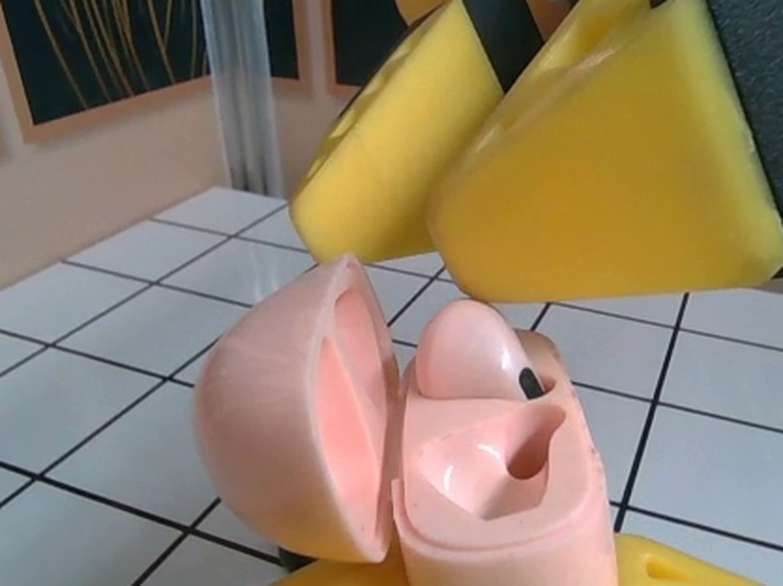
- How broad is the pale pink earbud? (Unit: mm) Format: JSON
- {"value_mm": 12}
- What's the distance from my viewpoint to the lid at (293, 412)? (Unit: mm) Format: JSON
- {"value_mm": 62}
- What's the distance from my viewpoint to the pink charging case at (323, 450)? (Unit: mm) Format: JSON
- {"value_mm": 62}
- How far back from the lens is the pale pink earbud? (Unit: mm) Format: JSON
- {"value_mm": 83}
